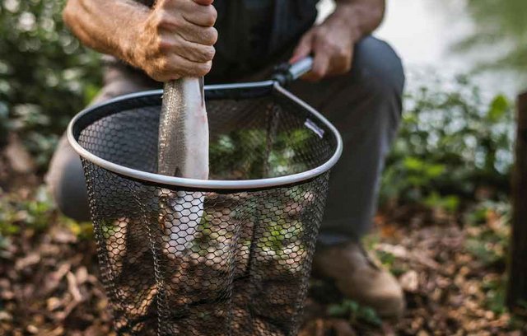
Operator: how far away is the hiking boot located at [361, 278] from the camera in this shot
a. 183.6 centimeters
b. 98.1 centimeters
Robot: a. 183.6 centimeters
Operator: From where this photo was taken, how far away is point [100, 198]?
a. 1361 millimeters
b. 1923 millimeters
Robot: a. 1361 millimeters
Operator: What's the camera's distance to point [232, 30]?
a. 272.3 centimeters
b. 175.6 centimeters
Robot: b. 175.6 centimeters
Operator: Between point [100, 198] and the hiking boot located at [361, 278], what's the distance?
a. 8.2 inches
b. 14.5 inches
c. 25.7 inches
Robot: c. 25.7 inches
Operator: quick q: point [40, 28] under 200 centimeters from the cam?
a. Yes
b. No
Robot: b. No
